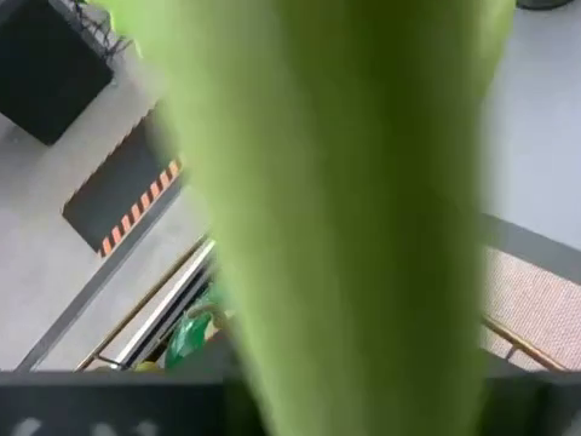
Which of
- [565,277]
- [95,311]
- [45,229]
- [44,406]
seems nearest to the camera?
[44,406]

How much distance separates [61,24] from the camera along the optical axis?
1981 millimetres

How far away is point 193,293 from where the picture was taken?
367 mm

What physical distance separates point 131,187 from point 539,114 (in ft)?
5.630

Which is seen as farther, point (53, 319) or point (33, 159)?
point (33, 159)

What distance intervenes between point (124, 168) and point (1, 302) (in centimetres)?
80.1

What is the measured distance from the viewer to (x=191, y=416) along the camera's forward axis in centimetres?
3.5

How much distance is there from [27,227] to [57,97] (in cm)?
72.3

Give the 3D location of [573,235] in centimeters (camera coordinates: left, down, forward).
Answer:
(-20.7, 1.3, 28.8)

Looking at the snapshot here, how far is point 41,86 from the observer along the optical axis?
2.020 m

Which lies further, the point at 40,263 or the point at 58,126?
the point at 58,126

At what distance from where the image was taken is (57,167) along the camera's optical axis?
6.782ft

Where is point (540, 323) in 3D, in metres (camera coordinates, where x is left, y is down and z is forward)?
(-0.171, 0.073, 0.269)

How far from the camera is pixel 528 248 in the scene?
0.967 feet

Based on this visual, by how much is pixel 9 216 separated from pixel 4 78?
690mm

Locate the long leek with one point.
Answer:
(354, 182)

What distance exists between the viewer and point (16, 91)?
1938 mm

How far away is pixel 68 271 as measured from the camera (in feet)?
5.451
